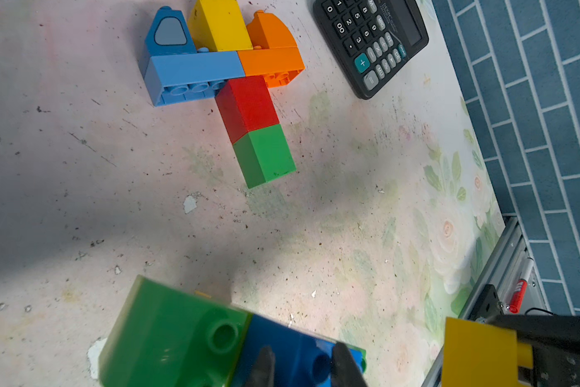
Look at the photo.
Would you say the lime brick near (260,148) is narrower than 2 cm?
No.
For a robot that picked up the lime brick near (260,148), which way would it carry it to reach the calculator, left or right in the frame?
Right.
To get to the yellow brick near (216,24), must the calculator move right or left in the picture?
Left.
Which vertical direction in the frame gets the lime brick near (260,148) over to the yellow brick near (216,24)?
Up.
Should the lime brick near (260,148) go down or up in the frame in order to reach the calculator?
Up.
Is the lime brick near (260,148) supposed to come closer to the camera or go farther from the camera to get to the calculator?
Farther.
